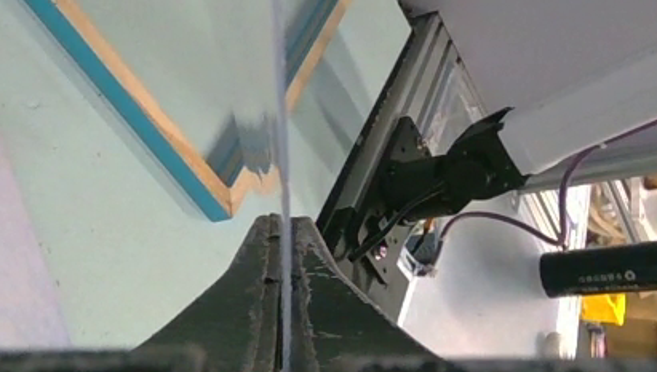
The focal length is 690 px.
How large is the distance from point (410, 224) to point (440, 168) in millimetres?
78

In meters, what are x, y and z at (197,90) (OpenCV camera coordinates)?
(-0.102, -0.075, 0.525)

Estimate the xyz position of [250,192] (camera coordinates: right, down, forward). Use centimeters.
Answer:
(-6.3, 0.4, 54.7)

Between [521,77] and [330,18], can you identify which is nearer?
[330,18]

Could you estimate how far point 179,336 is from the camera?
0.271 feet

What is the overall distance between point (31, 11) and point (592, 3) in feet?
2.245

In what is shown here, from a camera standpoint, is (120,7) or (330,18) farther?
(330,18)

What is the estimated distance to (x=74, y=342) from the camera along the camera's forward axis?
1.322 feet

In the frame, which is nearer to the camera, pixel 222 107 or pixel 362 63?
pixel 222 107

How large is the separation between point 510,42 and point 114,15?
23.86 inches

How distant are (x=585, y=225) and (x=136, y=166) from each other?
107.3cm

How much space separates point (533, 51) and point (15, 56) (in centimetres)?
70.6

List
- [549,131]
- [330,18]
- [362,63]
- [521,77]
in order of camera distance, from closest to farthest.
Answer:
[549,131] → [330,18] → [362,63] → [521,77]

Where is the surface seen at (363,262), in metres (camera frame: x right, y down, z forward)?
(0.032, 0.071, 0.659)

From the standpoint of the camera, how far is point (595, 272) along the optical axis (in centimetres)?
101.5

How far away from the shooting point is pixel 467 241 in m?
0.876

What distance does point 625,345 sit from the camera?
333.9cm

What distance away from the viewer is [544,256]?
1070mm

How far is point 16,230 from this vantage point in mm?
380

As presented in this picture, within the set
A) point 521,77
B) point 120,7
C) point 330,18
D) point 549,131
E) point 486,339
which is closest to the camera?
point 120,7

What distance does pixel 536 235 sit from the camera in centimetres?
98.9

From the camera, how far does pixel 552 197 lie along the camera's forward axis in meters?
1.188

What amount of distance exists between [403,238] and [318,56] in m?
0.212
